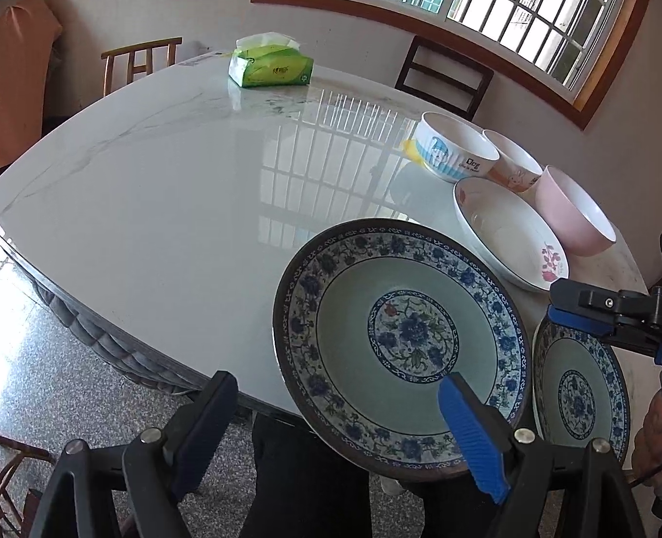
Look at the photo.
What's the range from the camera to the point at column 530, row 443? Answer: 59 mm
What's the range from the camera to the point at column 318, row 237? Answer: 215 mm
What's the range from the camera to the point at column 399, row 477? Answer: 124 mm
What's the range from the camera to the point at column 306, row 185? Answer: 284 mm
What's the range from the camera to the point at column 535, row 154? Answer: 1049 mm
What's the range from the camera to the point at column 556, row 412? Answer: 181 mm
